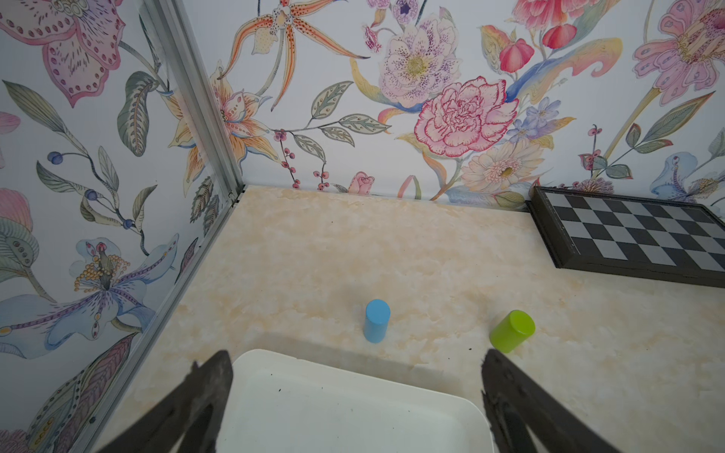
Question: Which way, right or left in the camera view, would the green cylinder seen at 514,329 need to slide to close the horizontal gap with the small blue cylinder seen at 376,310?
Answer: Left.

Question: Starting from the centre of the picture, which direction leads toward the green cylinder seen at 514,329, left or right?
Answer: Right.

